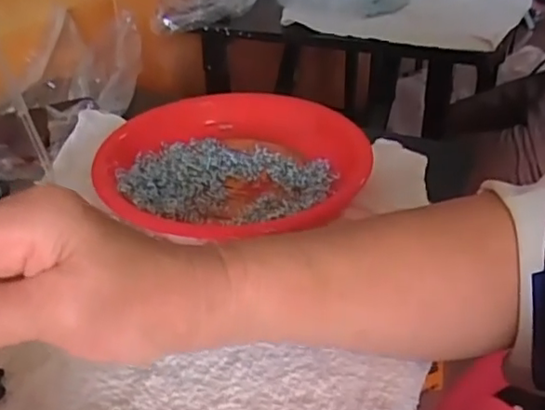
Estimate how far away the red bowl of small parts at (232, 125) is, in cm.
51.9
